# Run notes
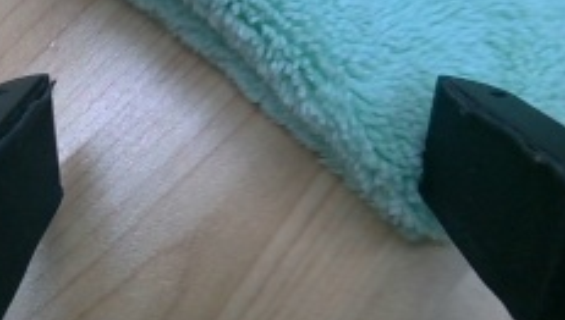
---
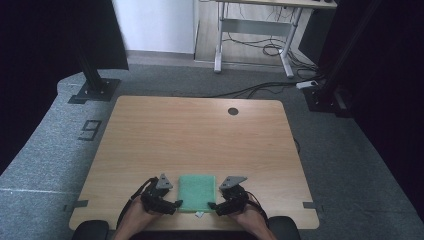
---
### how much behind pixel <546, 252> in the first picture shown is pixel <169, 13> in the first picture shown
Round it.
About 0.04 metres

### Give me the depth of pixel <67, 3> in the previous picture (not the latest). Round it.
About 0.12 metres

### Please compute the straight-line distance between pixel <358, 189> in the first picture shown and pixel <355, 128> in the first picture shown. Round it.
About 0.02 metres

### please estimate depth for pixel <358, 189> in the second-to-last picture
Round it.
About 0.12 metres

